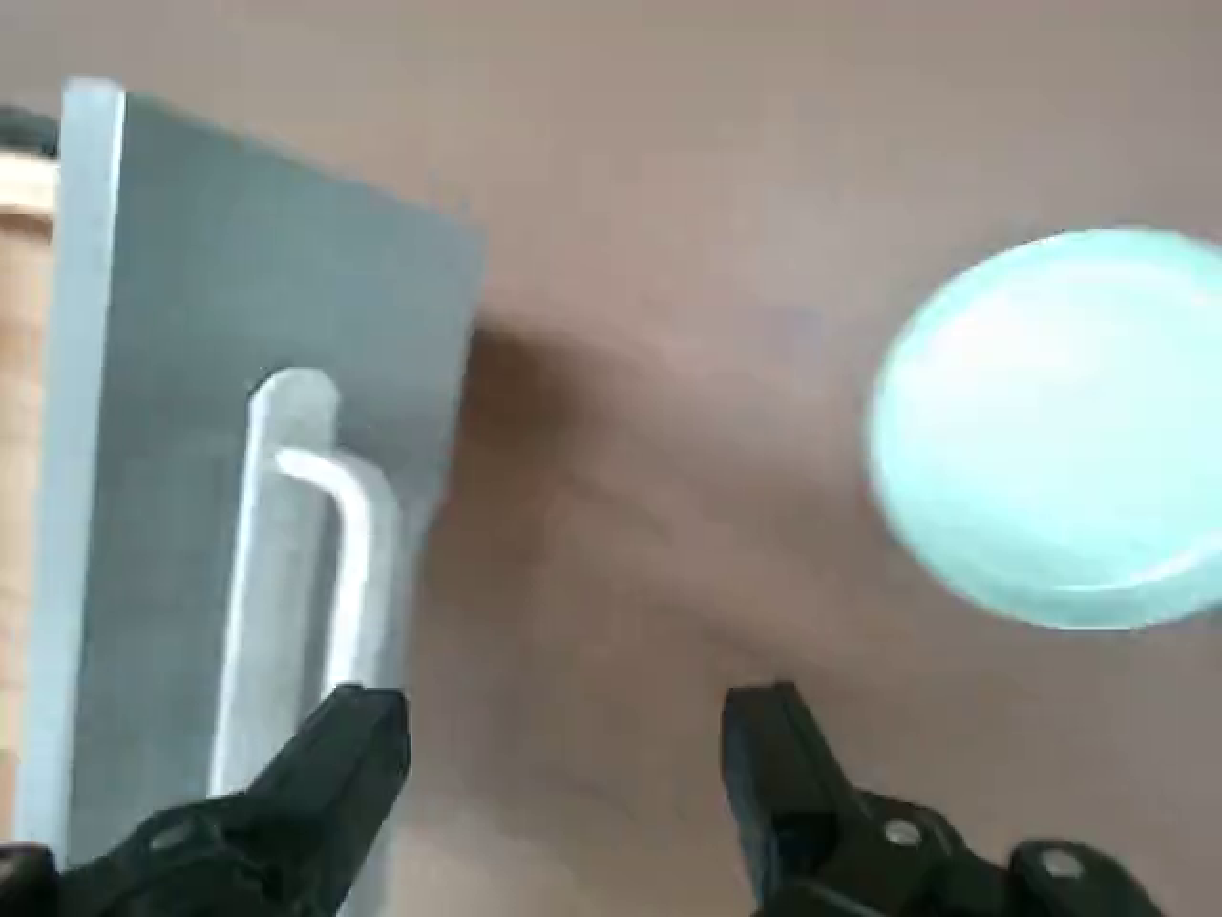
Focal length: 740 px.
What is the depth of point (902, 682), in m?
0.391
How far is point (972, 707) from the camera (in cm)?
38.1
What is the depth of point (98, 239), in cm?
14.6
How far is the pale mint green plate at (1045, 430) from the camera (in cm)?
35.1
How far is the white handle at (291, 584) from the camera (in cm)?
19.3
